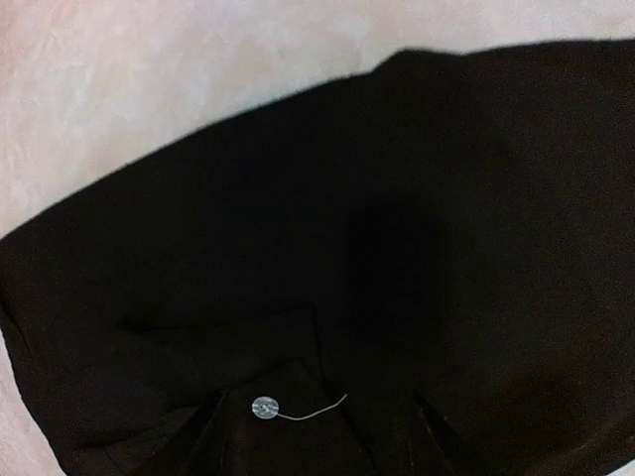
I'd like the distance from the camera to point (551,27).
A) 4.7 in B) 7.3 in C) 11.4 in
A

I'd like the distance from the camera to point (570,369).
A) 10.2 in B) 4.7 in
B

I'd like the distance from the camera to point (587,109).
A) 2.5 in B) 4.4 in C) 0.8 in D) 1.4 in
B

I'd like the distance from the camera to point (173,275).
A) 3.4 in B) 5.8 in C) 17.1 in D) 10.0 in
B

I'd like the distance from the camera to point (386,103).
A) 10.9 in B) 5.0 in
B

I'd like the distance from the camera to point (477,388).
A) 9.7 in B) 5.0 in
B

Range to point (344,306)?
A) 5.3 in B) 2.9 in
A

How far off is point (551,27) from point (587,109)?
A) 1.9 in B) 1.2 in C) 0.8 in D) 3.0 in
A

